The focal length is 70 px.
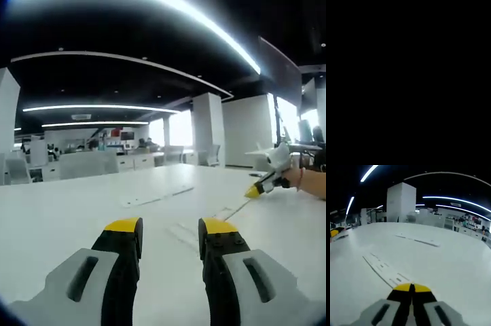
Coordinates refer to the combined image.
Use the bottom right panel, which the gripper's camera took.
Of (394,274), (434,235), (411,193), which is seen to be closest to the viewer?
(394,274)

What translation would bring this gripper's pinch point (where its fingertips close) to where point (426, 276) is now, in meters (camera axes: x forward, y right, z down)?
(0.015, 0.021, 0.001)

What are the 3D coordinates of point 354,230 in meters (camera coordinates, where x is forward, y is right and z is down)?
(0.737, -0.786, -0.221)

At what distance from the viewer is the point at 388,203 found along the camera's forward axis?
110.73 inches

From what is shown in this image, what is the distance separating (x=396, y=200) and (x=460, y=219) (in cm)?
452.2

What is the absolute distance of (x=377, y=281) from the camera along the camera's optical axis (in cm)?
11.7

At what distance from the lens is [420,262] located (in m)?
0.18

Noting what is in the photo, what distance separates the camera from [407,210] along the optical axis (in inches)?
109.43

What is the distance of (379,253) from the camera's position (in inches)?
8.62

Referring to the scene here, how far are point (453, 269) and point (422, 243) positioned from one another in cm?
18.4

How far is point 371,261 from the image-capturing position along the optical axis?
0.18 m

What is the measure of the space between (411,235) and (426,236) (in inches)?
3.42

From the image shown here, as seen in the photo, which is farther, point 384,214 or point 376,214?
point 376,214

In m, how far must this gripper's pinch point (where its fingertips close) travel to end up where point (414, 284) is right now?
0.03

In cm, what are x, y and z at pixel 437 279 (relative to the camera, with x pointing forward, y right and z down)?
(12.7, 5.6, 7.1)

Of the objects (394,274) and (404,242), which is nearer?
(394,274)

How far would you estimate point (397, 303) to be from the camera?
0.05 m

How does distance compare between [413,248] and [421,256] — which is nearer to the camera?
[421,256]

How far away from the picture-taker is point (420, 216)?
3.461ft

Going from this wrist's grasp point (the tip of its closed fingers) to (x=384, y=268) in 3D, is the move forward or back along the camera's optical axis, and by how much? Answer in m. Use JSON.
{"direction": "forward", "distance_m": 0.031}

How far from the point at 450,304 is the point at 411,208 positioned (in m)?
3.42

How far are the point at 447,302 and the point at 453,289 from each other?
34 mm

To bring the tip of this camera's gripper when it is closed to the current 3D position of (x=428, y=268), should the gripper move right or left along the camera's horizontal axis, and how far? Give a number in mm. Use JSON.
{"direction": "right", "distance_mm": 31}

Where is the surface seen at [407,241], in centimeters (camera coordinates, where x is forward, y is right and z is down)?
(33.2, -1.5, -2.0)

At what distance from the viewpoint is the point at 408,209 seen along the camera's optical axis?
2.86 m

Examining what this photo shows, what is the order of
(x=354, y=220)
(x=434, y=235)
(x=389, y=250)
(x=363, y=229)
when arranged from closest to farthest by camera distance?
(x=389, y=250) → (x=434, y=235) → (x=363, y=229) → (x=354, y=220)

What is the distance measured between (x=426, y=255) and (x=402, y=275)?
0.11m
